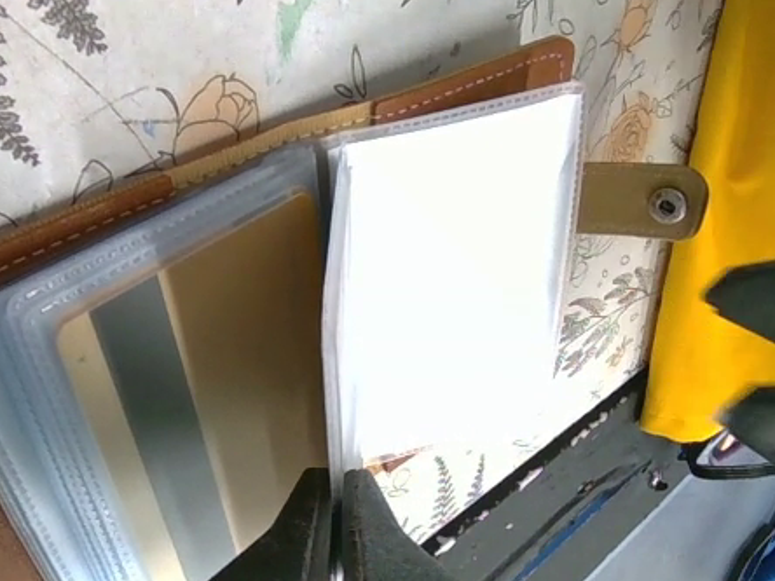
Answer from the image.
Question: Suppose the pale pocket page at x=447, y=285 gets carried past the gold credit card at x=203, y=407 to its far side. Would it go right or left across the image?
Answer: Left.

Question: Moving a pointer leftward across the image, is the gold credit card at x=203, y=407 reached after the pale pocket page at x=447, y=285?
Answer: Yes.

